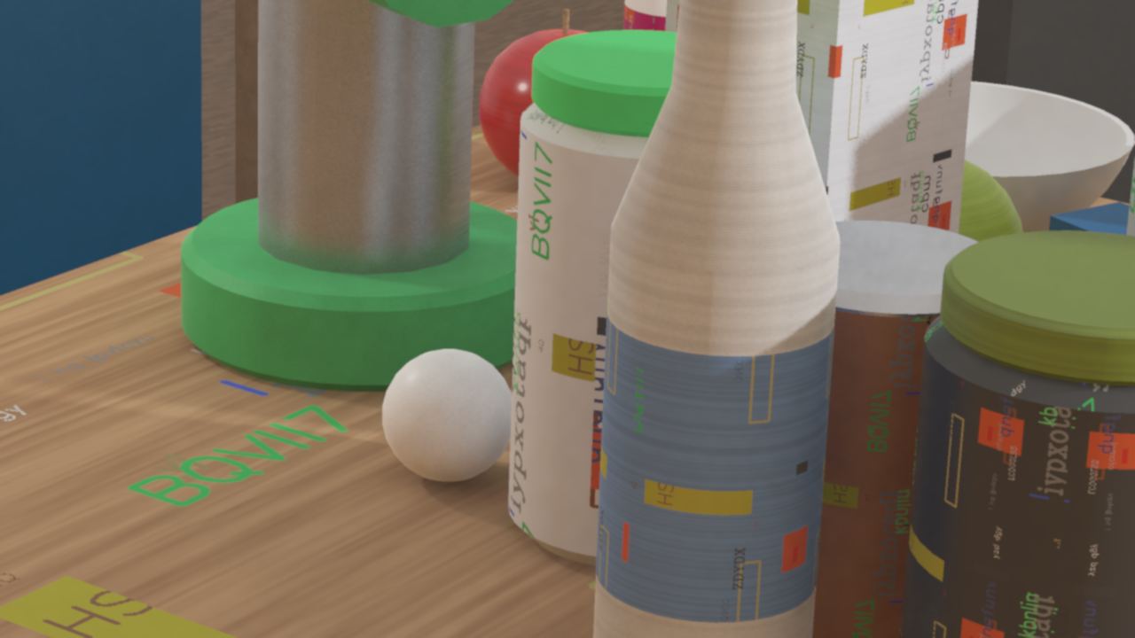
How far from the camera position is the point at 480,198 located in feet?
4.161

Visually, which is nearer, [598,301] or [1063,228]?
[598,301]

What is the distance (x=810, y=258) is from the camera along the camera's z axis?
0.776 m

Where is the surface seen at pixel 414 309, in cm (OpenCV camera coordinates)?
(-5.3, -0.3, 104.6)

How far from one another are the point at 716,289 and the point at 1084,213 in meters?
0.421

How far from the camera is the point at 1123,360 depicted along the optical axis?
2.436 feet

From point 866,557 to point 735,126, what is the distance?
0.508ft

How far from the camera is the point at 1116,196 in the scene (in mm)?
4026

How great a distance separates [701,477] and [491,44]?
4.071 m

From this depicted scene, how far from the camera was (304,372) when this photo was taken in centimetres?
105.3

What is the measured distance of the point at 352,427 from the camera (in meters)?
1.026

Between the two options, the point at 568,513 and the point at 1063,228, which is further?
the point at 1063,228

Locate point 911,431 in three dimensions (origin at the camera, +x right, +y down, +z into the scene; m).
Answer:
(0.096, 0.032, 0.848)

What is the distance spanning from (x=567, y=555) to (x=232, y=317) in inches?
7.51

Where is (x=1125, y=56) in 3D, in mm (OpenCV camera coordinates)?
(724, -341, 3946)

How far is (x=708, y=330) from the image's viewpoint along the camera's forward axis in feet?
2.537

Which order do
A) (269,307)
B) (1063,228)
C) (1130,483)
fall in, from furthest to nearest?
(1063,228)
(269,307)
(1130,483)

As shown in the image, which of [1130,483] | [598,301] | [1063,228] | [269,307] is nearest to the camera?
[1130,483]

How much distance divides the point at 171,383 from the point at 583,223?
228mm

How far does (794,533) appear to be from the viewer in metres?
0.802

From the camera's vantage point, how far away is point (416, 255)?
1071 millimetres

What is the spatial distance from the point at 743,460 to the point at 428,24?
0.290 metres

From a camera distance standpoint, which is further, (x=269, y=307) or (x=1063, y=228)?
(x=1063, y=228)
